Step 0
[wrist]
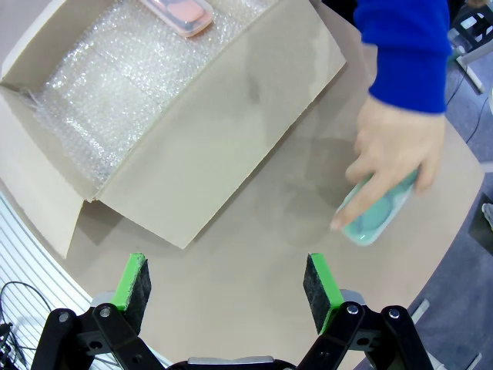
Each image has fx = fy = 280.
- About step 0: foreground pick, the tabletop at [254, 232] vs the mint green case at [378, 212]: mint green case
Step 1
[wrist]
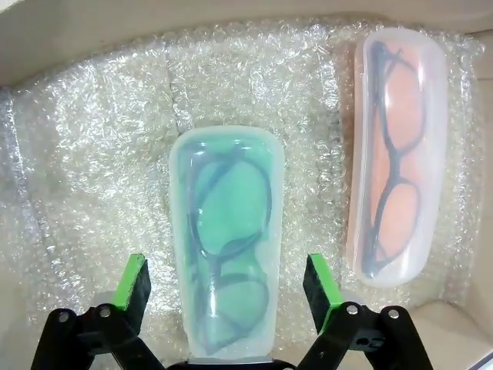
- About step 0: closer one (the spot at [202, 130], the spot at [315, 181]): spot at [202, 130]
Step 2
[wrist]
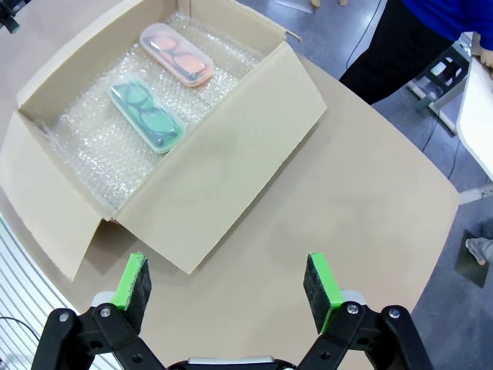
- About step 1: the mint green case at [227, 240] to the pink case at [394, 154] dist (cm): 11.1
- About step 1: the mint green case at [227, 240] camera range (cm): 15.5
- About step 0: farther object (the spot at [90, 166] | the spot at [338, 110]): spot at [338, 110]
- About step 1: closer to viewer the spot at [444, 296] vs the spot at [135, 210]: spot at [135, 210]
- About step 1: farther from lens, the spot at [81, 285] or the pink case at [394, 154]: spot at [81, 285]
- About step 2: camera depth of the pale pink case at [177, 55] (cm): 42.8
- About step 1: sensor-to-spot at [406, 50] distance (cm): 13.6
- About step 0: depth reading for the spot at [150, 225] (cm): 30.5
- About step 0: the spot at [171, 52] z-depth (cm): 35.4
